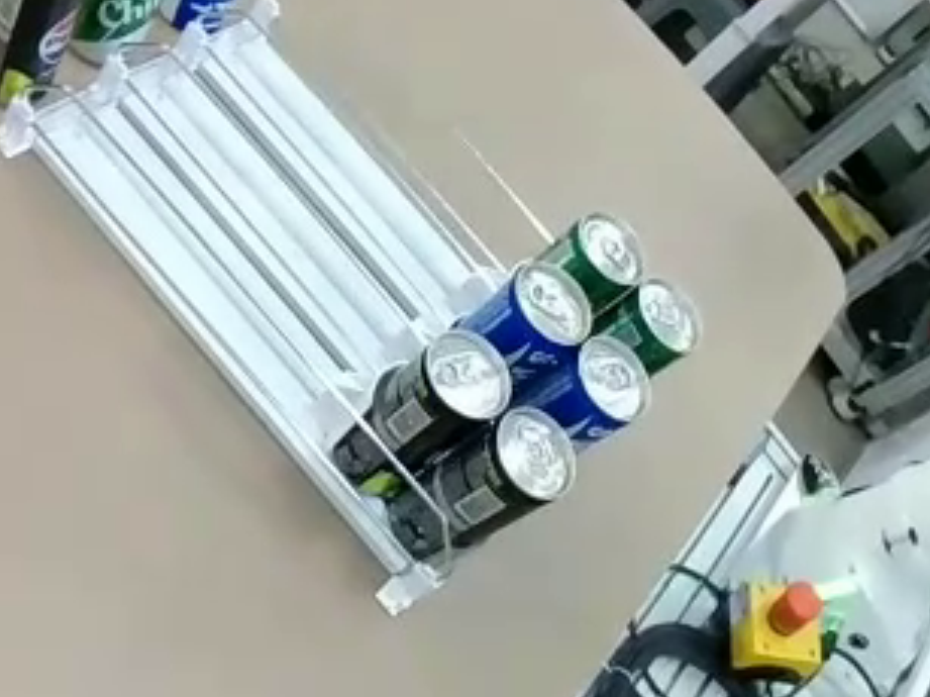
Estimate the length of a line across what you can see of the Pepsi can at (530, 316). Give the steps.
True size ≈ 5.2 cm
Endpoints: (501, 288), (568, 354)
Size in pixels = √((568 − 501)² + (354 − 288)²) = 94 px
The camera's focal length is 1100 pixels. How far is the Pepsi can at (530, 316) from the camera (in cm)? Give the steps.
Distance from the camera = focal length × true size / size in pixels = 1100 × 5.2 / 94 = 60.9 cm
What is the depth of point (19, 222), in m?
0.622
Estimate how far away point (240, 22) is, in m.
0.759
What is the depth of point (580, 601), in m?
0.709
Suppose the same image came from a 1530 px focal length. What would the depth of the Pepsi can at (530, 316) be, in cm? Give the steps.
Distance from the camera = focal length × true size / size in pixels = 1530 × 5.2 / 94 = 84.6 cm
